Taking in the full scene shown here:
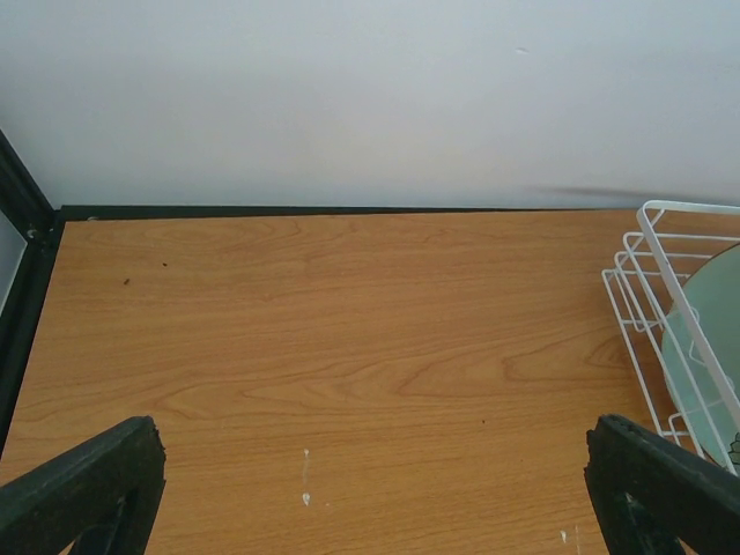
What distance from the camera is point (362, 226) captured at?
1.656ft

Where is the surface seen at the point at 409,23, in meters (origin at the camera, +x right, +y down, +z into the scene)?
(0.035, -0.205, 0.360)

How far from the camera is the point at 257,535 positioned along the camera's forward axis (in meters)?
0.328

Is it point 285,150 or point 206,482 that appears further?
point 285,150

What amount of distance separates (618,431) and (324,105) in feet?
1.291

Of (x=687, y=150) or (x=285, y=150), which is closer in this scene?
(x=285, y=150)

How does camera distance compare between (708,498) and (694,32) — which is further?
(694,32)

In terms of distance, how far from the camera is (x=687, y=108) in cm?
46.3

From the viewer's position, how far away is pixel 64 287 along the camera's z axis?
0.415 metres

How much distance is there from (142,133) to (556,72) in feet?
1.276

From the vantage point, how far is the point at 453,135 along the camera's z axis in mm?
464

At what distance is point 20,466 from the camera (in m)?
0.331

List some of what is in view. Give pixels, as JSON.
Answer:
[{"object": "mint green plate", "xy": [711, 334]}]

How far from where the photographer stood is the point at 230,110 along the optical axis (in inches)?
16.18

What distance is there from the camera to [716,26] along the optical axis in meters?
0.389

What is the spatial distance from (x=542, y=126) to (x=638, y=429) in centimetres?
44.6

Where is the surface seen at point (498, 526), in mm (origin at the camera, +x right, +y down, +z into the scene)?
(104, 195, 353)

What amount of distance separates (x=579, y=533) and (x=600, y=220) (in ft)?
1.195
